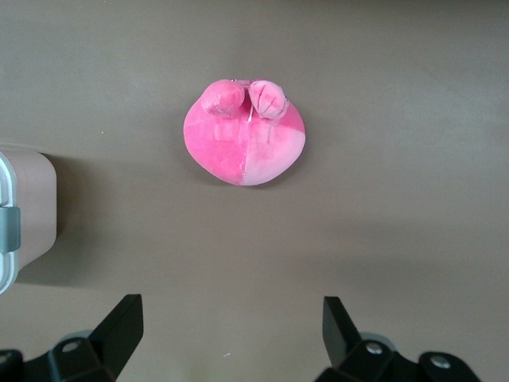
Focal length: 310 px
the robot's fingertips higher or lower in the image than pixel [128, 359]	higher
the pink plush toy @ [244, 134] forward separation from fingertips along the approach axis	11 in
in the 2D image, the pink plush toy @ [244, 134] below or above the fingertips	above
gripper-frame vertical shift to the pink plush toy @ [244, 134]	up 4 in
